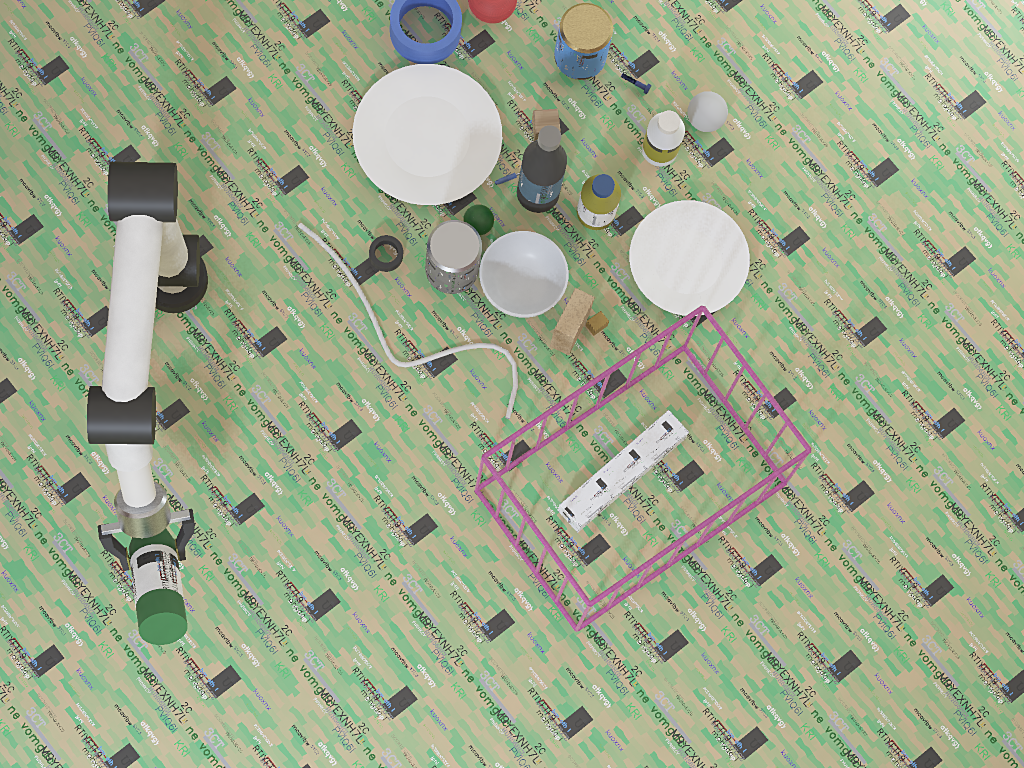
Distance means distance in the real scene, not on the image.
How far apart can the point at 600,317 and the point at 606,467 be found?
8.42 inches

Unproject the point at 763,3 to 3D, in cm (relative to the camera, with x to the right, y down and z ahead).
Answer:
(35.9, -54.3, 376.5)

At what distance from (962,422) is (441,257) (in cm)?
75.5

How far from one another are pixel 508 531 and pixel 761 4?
852mm

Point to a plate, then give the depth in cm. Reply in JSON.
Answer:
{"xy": [427, 134], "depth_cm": 368.2}

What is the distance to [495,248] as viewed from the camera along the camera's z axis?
3.616 m

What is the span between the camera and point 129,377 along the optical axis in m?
3.109

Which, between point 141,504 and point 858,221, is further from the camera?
point 858,221

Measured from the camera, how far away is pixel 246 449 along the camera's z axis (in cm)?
356.0

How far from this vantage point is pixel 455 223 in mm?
3541

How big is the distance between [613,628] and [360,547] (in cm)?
35.6

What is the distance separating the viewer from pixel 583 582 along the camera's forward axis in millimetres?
3541

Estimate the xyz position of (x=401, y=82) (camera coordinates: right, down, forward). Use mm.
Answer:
(-155, -422, 3691)

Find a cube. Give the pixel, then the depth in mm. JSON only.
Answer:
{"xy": [544, 119], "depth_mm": 3665}

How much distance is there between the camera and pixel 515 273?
11.939 feet

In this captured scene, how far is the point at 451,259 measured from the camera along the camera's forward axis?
3528mm

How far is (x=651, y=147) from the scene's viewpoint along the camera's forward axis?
3641mm

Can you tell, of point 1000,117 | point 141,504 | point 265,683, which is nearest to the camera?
point 141,504

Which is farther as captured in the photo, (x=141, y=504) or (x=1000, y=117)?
(x=1000, y=117)
